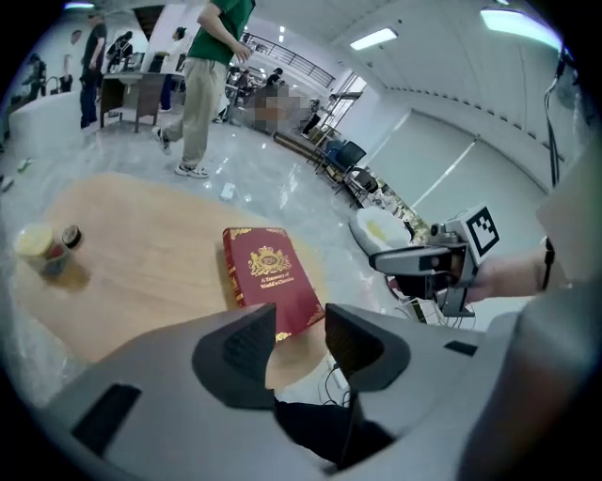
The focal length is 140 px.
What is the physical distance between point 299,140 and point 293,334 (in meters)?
4.166

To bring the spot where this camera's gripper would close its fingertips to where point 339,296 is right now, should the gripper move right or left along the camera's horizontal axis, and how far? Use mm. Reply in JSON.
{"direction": "right", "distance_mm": 302}

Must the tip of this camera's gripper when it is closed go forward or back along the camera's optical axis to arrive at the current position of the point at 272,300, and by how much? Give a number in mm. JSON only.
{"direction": "forward", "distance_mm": 164}

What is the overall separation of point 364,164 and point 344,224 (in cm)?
214.5

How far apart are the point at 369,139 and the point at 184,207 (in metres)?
4.109

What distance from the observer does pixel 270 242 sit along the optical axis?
1.190ft

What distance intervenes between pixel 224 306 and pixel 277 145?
339.7 cm

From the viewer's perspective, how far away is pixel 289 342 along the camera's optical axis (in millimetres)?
288

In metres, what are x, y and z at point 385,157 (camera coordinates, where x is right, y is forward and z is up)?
(1.886, 2.635, 1.780)

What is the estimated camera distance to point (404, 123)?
2.221 metres

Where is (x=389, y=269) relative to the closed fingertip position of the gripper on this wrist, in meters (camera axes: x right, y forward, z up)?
(0.103, 0.047, 0.014)

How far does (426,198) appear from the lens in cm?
192.9

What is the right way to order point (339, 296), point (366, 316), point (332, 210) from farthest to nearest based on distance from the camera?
1. point (332, 210)
2. point (339, 296)
3. point (366, 316)

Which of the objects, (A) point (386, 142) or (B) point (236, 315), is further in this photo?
(A) point (386, 142)

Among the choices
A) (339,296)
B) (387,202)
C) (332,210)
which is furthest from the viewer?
(387,202)

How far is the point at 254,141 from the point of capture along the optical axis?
2298 millimetres

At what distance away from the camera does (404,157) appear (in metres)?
2.275

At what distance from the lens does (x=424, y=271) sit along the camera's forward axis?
5.46 inches

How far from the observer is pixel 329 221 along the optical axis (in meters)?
1.763

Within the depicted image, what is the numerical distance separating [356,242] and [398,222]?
2.672 ft

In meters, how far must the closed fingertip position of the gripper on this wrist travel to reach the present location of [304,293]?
0.225

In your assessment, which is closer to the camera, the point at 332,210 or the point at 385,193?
the point at 332,210

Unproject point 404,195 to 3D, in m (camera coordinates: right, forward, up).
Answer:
(1.966, 2.261, 0.781)

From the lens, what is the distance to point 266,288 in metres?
0.284

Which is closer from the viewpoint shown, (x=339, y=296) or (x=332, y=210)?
(x=339, y=296)

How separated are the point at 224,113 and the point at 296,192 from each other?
2366 mm

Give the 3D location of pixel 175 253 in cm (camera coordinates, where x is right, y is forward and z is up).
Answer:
(-29.9, 27.6, -3.8)
